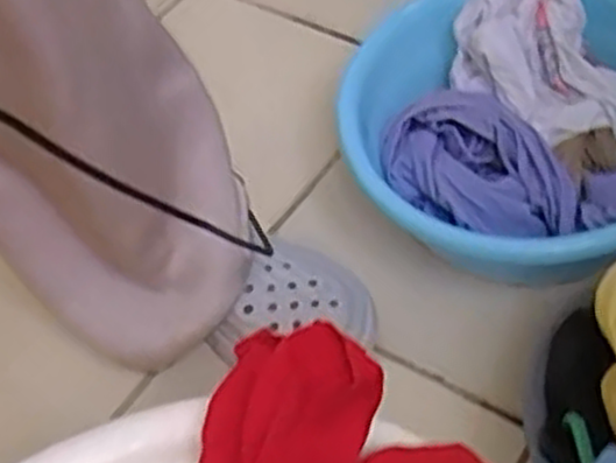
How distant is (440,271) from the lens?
0.782 meters

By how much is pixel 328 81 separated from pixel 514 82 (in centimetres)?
26.4

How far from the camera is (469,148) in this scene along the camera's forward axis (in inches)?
28.72

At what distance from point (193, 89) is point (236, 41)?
0.376 meters

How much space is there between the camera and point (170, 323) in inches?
28.38

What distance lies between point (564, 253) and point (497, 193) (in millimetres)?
106

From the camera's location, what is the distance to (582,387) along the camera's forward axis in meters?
0.547

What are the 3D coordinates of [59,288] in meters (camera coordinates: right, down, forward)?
(-0.189, 0.044, 0.732)

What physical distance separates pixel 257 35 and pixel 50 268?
391 millimetres

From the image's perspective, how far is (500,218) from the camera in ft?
2.354

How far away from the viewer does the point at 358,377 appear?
435mm

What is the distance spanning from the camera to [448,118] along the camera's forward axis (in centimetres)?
72.0

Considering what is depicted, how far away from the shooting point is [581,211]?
0.713 m

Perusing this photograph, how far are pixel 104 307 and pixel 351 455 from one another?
1.155 feet

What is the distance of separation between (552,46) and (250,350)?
16.82 inches

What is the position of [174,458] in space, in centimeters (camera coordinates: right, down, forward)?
(-6.6, 11.5, 46.9)

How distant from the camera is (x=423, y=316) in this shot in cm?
75.2

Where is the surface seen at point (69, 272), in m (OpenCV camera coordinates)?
(-0.180, 0.032, 0.725)
